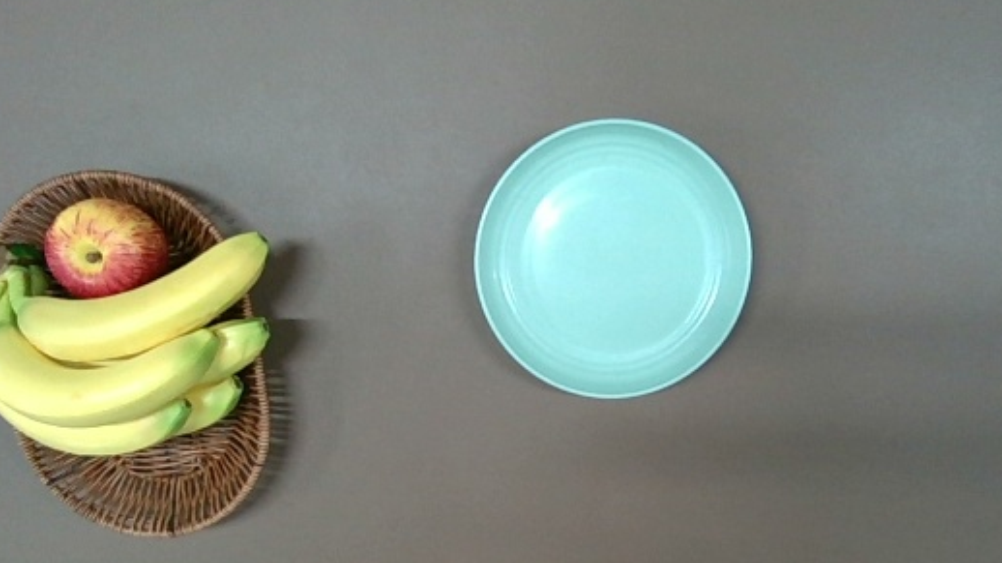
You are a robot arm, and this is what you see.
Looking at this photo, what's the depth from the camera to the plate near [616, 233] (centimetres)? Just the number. 55.4
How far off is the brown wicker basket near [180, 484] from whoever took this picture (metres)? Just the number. 0.603
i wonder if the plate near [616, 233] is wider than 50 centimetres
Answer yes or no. No
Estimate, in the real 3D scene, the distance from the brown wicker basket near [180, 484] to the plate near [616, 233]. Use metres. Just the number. 0.399
